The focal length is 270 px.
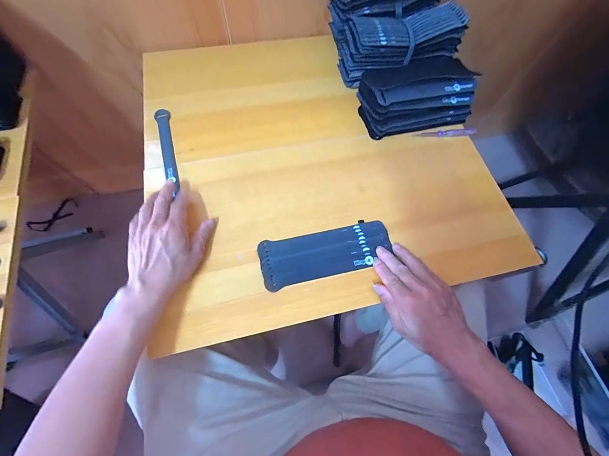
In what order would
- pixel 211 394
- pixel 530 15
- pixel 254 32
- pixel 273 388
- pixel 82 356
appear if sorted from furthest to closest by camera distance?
pixel 530 15 > pixel 254 32 > pixel 273 388 > pixel 211 394 > pixel 82 356

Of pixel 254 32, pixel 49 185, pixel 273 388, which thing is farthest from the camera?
pixel 49 185

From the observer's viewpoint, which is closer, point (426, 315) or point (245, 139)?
point (426, 315)

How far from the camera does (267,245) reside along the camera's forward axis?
16.52 inches

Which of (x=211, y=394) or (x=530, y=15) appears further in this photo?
(x=530, y=15)

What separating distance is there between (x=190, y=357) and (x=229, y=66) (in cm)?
54.5

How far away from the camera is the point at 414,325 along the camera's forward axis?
13.72 inches

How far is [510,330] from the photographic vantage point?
0.90 m

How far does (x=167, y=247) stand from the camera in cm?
35.4

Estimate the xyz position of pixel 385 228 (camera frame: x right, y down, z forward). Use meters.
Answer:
(0.131, 0.001, 0.442)

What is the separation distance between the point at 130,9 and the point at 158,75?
127 millimetres

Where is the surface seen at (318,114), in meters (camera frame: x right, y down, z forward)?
(0.027, -0.224, 0.540)

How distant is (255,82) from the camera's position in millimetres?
557

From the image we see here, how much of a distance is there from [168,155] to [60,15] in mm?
329

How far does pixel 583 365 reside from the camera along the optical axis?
766 millimetres

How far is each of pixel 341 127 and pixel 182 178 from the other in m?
0.30

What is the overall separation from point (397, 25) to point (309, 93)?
19.5cm

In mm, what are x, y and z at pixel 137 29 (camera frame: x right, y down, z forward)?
(-337, -400, 550)

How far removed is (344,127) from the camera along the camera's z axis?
1.713ft

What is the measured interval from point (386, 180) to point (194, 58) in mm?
467

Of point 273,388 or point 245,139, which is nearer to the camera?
point 273,388

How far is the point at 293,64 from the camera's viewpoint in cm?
57.3

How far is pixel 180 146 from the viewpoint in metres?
0.48
